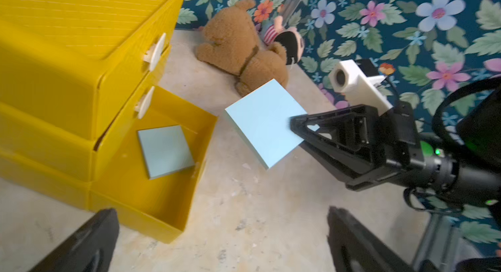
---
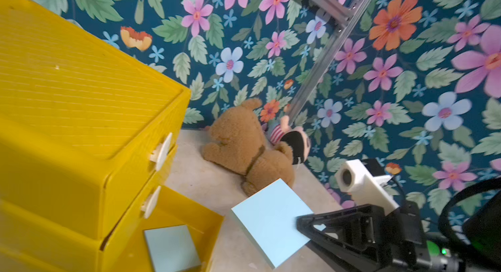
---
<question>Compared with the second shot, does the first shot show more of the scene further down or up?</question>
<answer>down</answer>
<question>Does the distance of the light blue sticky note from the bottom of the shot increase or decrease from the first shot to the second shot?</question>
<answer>decrease</answer>
